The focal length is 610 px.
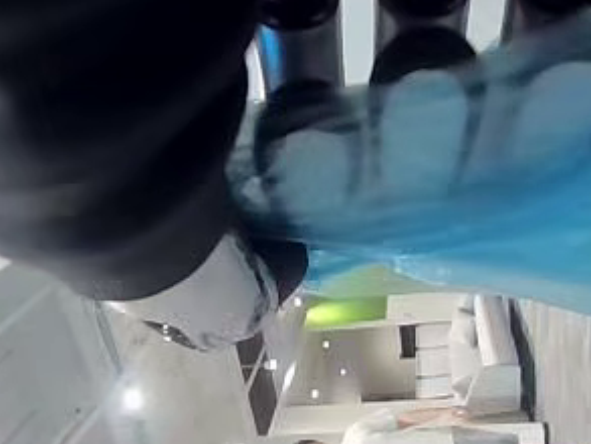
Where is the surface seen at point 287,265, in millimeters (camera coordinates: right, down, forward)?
(-1, 7, 98)

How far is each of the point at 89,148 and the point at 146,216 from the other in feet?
0.038

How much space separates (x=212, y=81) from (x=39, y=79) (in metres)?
0.016

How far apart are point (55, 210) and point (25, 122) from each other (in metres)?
0.010

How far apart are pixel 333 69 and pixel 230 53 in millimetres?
41

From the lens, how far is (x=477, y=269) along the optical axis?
9.8 cm

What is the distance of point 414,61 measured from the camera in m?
0.089

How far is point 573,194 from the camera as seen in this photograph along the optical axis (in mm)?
92

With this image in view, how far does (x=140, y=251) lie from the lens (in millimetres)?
69

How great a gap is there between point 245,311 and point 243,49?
0.140 feet

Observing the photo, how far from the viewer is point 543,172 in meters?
0.092

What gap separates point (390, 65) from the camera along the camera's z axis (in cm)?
9.2

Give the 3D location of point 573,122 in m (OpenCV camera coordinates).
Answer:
(0.040, -0.014, 0.089)

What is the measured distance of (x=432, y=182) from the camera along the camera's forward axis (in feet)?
0.301

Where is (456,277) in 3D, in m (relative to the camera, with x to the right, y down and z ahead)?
(0.026, 0.009, 0.099)

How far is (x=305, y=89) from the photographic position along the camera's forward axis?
9.4 cm

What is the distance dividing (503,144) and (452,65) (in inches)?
0.53

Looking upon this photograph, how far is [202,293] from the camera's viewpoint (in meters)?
0.085
